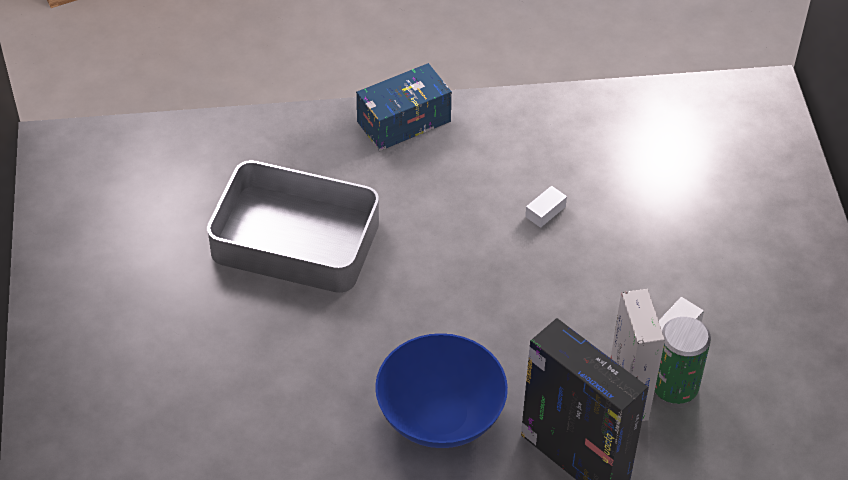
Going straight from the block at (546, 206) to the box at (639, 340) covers 0.41 m.
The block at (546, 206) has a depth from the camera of 2.54 m.
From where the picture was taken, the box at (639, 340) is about 2.18 m away.
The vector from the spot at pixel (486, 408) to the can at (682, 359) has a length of 0.27 m.
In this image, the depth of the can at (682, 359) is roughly 2.26 m.
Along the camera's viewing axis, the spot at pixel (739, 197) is 2.59 m out.
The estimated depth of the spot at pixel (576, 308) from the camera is 2.45 m.
